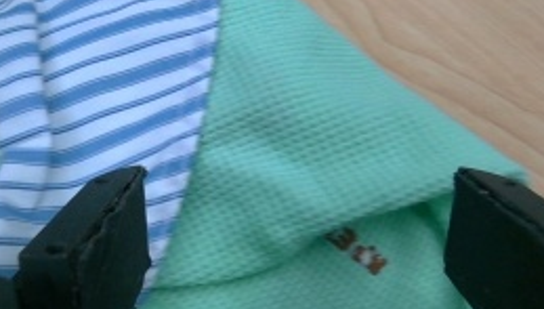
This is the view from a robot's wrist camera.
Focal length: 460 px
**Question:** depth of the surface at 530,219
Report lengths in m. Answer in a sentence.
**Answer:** The surface at 530,219 has a depth from the camera of 0.074 meters.

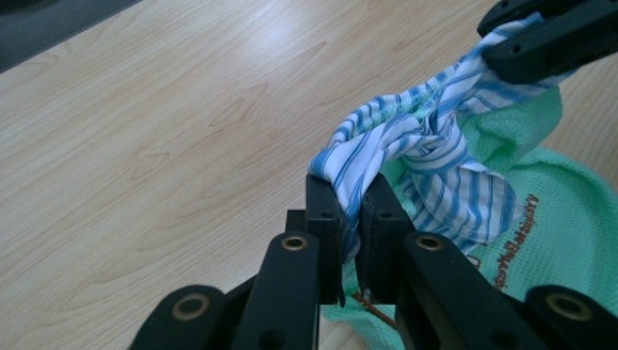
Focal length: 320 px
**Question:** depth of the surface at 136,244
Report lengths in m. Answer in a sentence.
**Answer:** The surface at 136,244 has a depth from the camera of 0.211 meters.

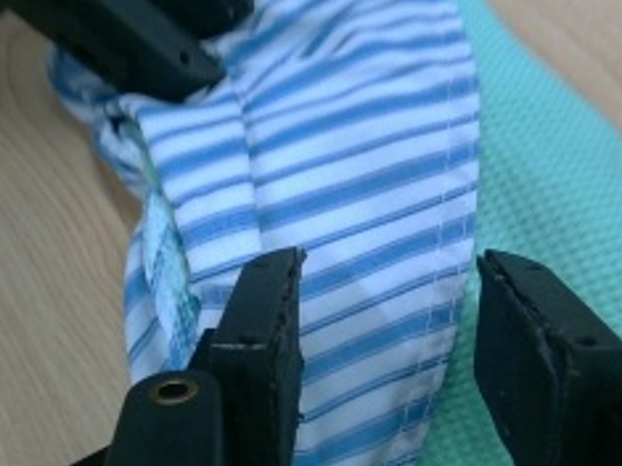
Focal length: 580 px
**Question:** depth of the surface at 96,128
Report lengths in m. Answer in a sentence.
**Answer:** The surface at 96,128 has a depth from the camera of 0.148 meters.

